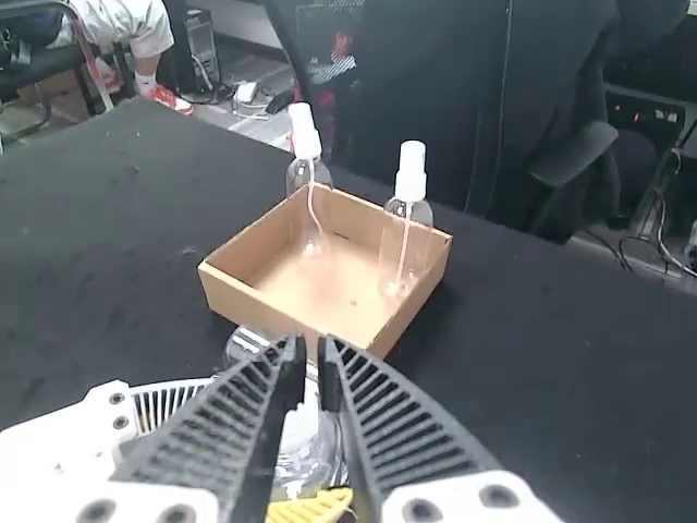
1. Which of pixel (693, 379) and pixel (117, 53) is at the front, depth-wise?
pixel (693, 379)
2. Note to self: check how much farther pixel (460, 117) is from the camera than pixel (552, 441). In inches, please.
approx. 12 inches
3. What's the z-distance of pixel (32, 96) from the camera, in inches?
approx. 70 inches
4. Of pixel (609, 350) and pixel (510, 497), which sits deeper in the scene?
pixel (609, 350)
